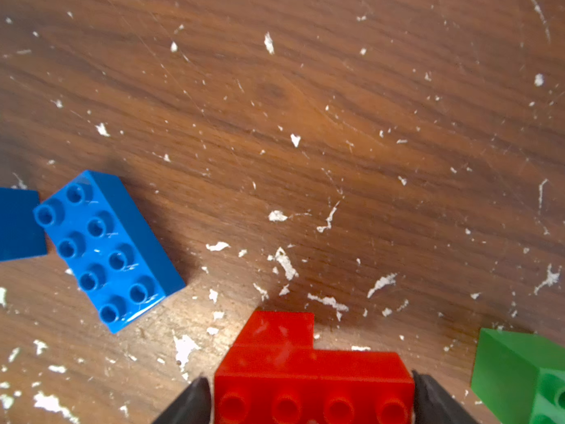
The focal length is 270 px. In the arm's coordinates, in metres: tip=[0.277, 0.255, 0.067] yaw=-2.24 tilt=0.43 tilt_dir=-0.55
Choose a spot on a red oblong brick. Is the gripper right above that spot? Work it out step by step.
Red oblong brick: at (314, 415)
Where the gripper would land: (304, 395)
Error right in the image ≈ 0.004 m
Error up in the image ≈ 0.001 m
Image right, in the arm's axes = (cos(yaw), sin(yaw)) = (cos(-2.24), sin(-2.24)) = (-0.620, -0.784)
Image up, in the arm's axes = (-sin(yaw), cos(yaw)) = (0.784, -0.620)
Move = error right * image right + error up * image up = 0.004 * (-0.620, -0.784) + 0.001 * (0.784, -0.620) = (-0.002, -0.004) m
Goal = tip + move = (0.277, 0.255) + (-0.002, -0.004) = (0.275, 0.251) m
Distance to move = sqrt((-0.002)^2 + (-0.004)^2) = 0.004 m
Lined up (within 0.02 m)? 0.004 < 0.02, so yes
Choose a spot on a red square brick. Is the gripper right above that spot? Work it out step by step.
Red square brick: at (274, 330)
Where the gripper would land: (304, 395)
Error right in the image ≈ -0.014 m
Error up in the image ≈ 0.012 m
Image right, in the arm's axes = (cos(yaw), sin(yaw)) = (cos(-2.24), sin(-2.24)) = (-0.620, -0.784)
Image up, in the arm's axes = (-sin(yaw), cos(yaw)) = (0.784, -0.620)
Move = error right * image right + error up * image up = -0.014 * (-0.620, -0.784) + 0.012 * (0.784, -0.620) = (0.018, 0.004) m
Goal = tip + move = (0.277, 0.255) + (0.018, 0.004) = (0.295, 0.259) m
Distance to move = sqrt(0.018^2 + 0.004^2) = 0.018 m
Lined up (within 0.02 m)? 0.018 < 0.02, so yes
